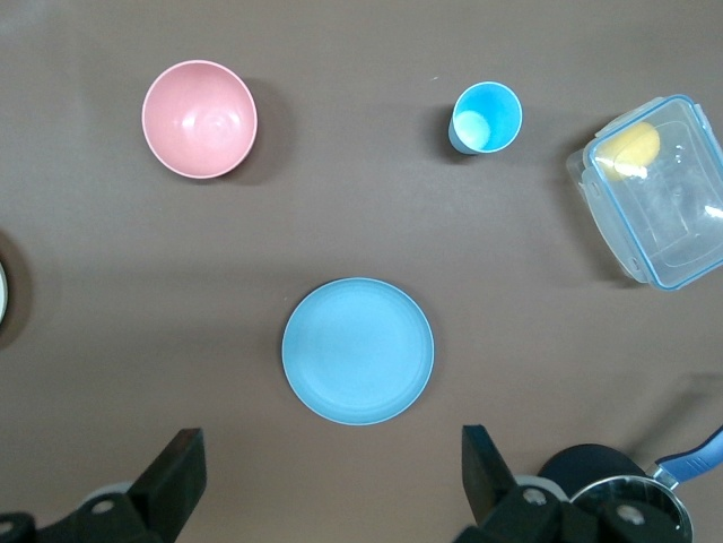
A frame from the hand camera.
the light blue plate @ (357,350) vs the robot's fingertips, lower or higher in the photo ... Higher.
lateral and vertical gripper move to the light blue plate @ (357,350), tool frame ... 0.6 centimetres right, 9.1 centimetres down.
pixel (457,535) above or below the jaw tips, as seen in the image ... Below.
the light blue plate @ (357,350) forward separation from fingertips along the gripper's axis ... 41.4 centimetres.
